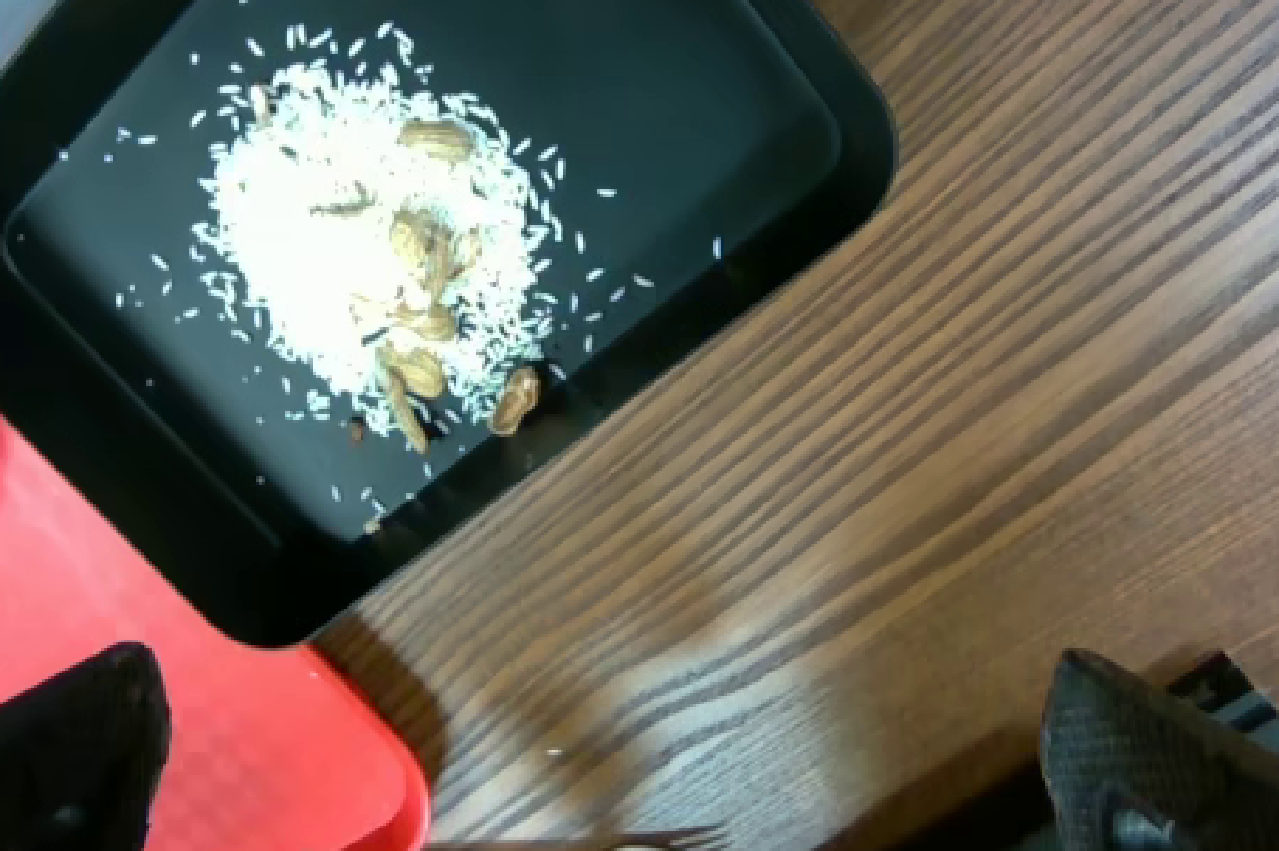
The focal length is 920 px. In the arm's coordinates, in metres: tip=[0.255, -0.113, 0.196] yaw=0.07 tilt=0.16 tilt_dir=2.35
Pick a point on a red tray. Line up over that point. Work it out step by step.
Red tray: at (288, 781)
Going straight down, the gripper lands at: (675, 272)
Gap right in the image ≈ -0.155 m
Gap up in the image ≈ -0.223 m
Image right, in the arm's axes = (cos(yaw), sin(yaw)) = (cos(0.07), sin(0.07)) = (0.998, 0.070)
Image up, in the arm's axes = (-sin(yaw), cos(yaw)) = (-0.070, 0.998)
Move = gap right × image right + gap up × image up = -0.155 × (0.998, 0.070) + (-0.223) × (-0.070, 0.998) = (-0.139, -0.233) m
Target = tip + move = (0.255, -0.113) + (-0.139, -0.233) = (0.116, -0.346) m
Distance to move = √((-0.139)² + (-0.233)²) = 0.271 m
Lined up before moving (within 0.02 m)? 0.271 ≥ 0.02, so no
